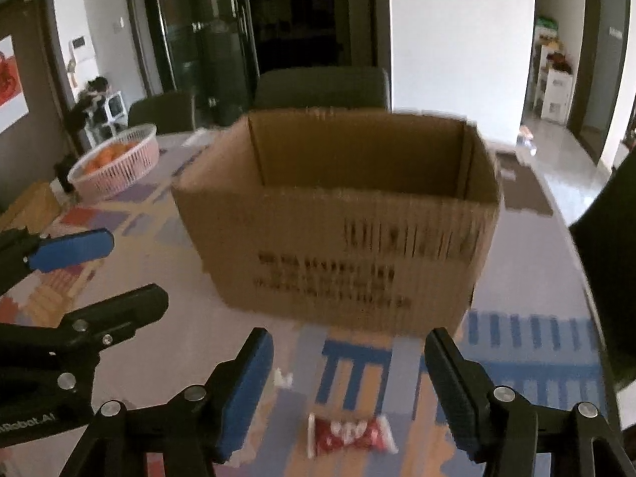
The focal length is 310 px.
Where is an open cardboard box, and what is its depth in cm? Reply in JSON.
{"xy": [345, 231], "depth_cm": 19.1}
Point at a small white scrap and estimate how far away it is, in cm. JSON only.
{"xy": [283, 378], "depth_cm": 24.8}
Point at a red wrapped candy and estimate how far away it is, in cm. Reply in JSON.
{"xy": [350, 438], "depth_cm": 19.1}
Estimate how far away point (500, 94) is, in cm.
110.3
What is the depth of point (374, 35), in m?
1.142
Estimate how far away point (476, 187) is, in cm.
23.3
